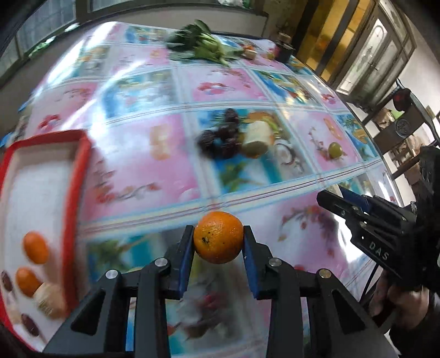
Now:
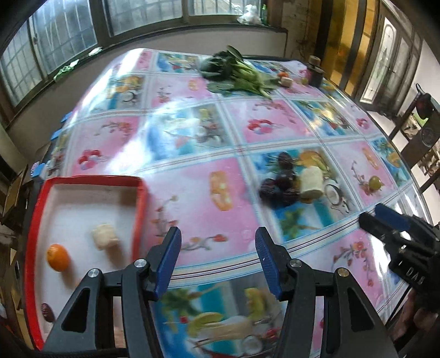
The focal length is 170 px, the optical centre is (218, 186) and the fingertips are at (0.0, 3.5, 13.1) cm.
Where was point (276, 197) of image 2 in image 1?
[215, 149]
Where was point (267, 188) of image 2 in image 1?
[206, 138]
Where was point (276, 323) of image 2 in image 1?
[214, 286]
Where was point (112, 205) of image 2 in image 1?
[61, 161]
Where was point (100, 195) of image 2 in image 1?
[52, 154]
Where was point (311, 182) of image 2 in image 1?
[256, 135]
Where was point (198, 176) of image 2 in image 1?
[141, 130]
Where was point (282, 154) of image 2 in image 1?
[228, 110]
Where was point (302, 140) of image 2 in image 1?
[254, 102]
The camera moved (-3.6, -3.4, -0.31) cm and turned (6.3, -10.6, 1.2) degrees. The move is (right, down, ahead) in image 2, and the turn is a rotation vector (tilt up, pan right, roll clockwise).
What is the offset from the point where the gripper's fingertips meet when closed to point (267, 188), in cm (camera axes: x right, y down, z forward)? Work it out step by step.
Match in image 1: (206, 138)
Lens distortion: small
With the camera's turn undone = (206, 138) rotated by (-6.3, 10.6, -1.2) degrees = (237, 157)
Parallax in y = 157 - 188 = -31 px
Pixels from centre = 157 - 186 = -29 px
Depth = (focal length × move down - pixels from centre × move ahead) / parallax = (170 × (-3.4) - (-29) × (-0.31)) / (-31) = (-578 - 8.99) / (-31) = -586.99 / (-31) = 18.9 cm
Right of the camera ≈ 5.7 cm
Down from the camera ≈ 0.2 cm
From the fingertips = (right, down, depth) - fingertips = (5.7, 0.2, 18.9) - (0.0, 3.5, 13.1) = (5.7, -3.3, 5.8) cm
Between the fingers? no
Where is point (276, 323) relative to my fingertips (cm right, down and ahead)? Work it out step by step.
Match in image 1: (214, 286)
Lens distortion: too large to triangulate
Depth ≈ 11.9 cm
Right of the camera ≈ 5.7 cm
Down from the camera ≈ 13.5 cm
From the fingertips = (right, down, depth) - fingertips = (5.7, 13.5, 11.9) - (0.0, 3.5, 13.1) = (5.7, 10.0, -1.2) cm
Between the fingers? no
